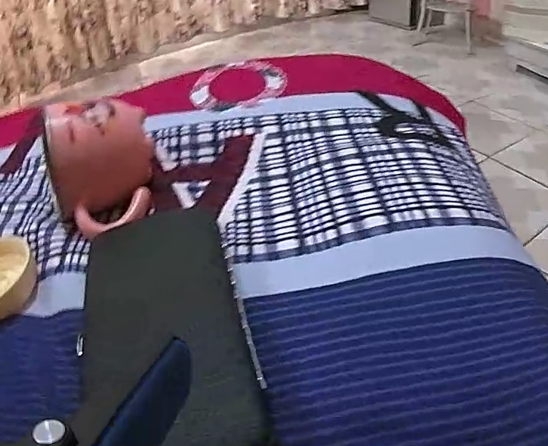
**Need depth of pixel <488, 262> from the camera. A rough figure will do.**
9in, roughly.

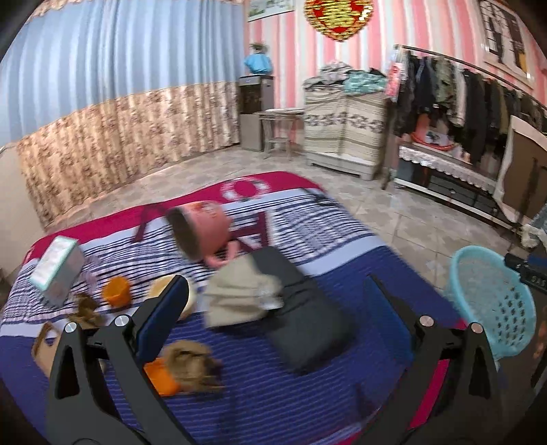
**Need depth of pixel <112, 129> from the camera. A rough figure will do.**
61in, roughly.

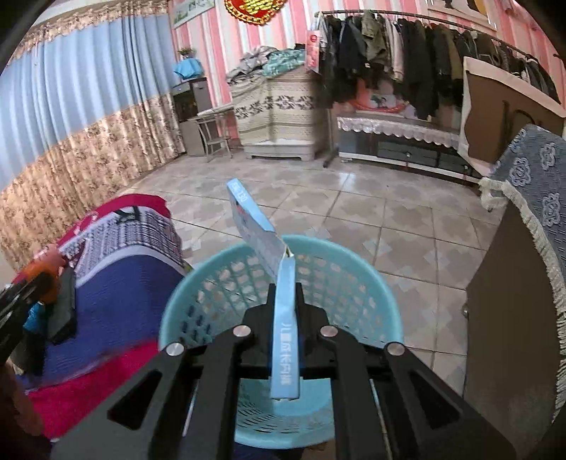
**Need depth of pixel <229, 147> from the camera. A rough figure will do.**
97in, roughly.

